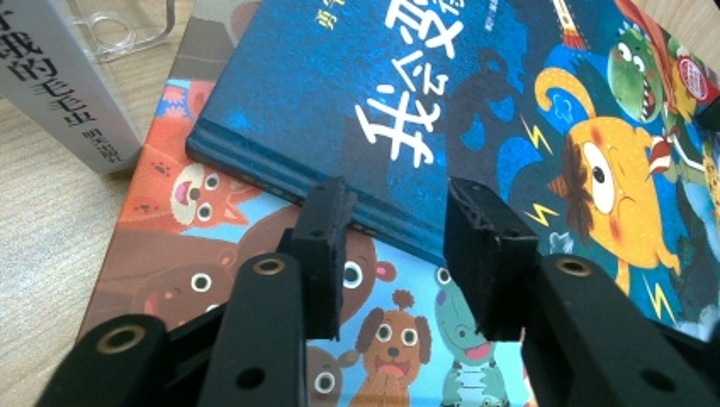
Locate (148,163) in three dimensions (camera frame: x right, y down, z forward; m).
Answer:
(-0.062, -0.012, 0.107)

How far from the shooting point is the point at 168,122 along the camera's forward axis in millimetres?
112

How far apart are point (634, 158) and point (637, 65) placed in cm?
6.9

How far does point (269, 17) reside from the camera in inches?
4.98

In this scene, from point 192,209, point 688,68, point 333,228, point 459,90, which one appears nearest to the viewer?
point 333,228

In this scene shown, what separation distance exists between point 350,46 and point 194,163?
7.0cm

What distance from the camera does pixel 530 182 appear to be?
0.519 ft

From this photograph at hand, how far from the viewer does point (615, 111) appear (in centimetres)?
20.0

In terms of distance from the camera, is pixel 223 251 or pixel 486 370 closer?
pixel 223 251

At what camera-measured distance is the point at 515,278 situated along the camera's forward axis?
76 mm

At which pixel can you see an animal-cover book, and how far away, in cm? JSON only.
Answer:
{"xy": [194, 255], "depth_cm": 10.6}

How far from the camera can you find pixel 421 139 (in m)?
0.139

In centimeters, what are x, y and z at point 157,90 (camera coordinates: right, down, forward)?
(-7.3, -4.1, 13.2)

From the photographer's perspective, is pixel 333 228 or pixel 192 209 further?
pixel 192 209

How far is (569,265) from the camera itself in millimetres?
71

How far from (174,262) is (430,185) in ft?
0.288

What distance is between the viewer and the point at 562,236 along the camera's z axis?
15.8 cm
